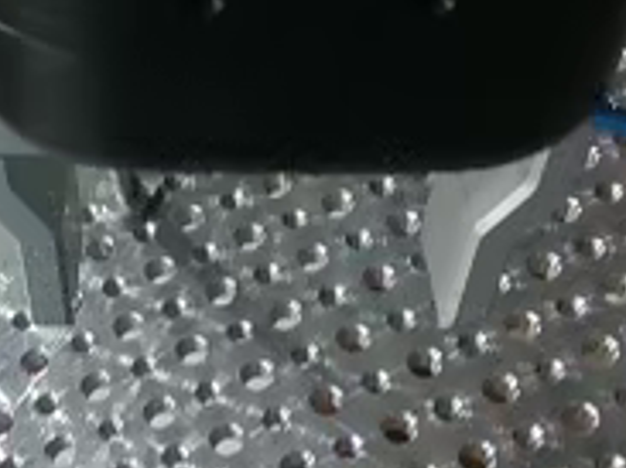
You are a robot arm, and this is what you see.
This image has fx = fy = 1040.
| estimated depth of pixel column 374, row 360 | 283 mm |
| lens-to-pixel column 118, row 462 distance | 269 mm |
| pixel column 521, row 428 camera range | 273 mm |
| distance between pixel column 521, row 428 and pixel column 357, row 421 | 41 mm |
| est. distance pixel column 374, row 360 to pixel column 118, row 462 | 74 mm |
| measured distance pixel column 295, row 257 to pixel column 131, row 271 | 48 mm |
